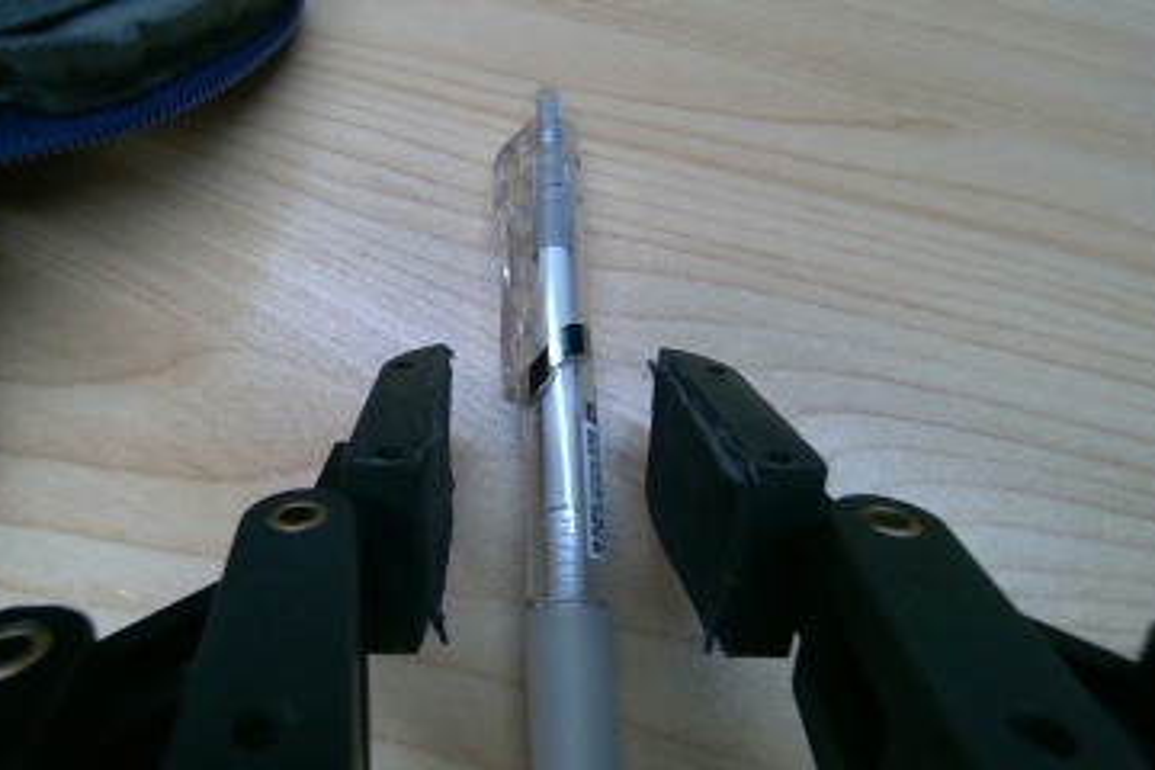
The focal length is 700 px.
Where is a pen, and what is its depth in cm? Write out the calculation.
Pixel: (547, 332)
Endpoints: (524, 431), (595, 426)
Size in the image = sqrt((595 - 524)^2 + (431 - 426)^2) = 71 px
True size: about 1.1 cm
Depth = focal length * true size / size in the image = 700 * 1.1 / 71 = 10.8 cm
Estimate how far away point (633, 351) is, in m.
0.121
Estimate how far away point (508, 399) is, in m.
0.118
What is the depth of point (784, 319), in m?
0.123
